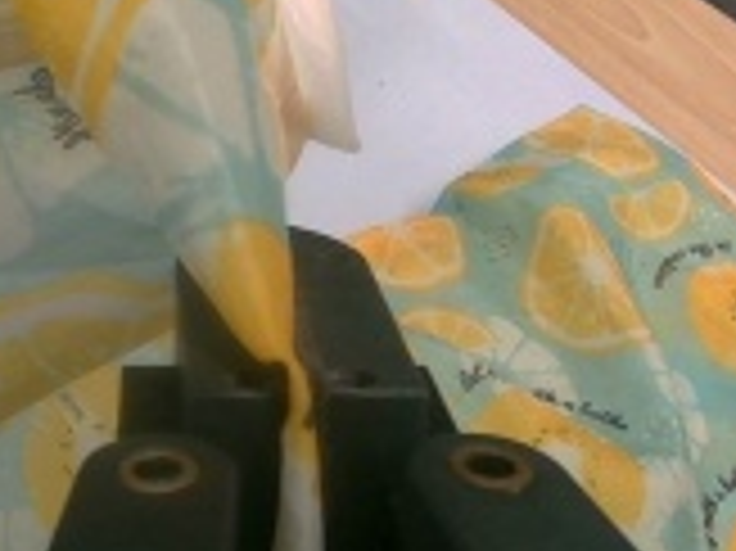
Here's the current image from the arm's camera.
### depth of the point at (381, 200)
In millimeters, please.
Depth: 369 mm.

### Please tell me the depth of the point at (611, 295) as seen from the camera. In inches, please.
Approximately 12.8 in.

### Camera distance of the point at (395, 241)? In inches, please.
About 13.4 in from the camera.

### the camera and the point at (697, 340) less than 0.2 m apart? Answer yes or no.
No.

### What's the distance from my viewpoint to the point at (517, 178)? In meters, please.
It's about 0.347 m away.

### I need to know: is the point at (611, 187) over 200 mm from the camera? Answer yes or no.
Yes.

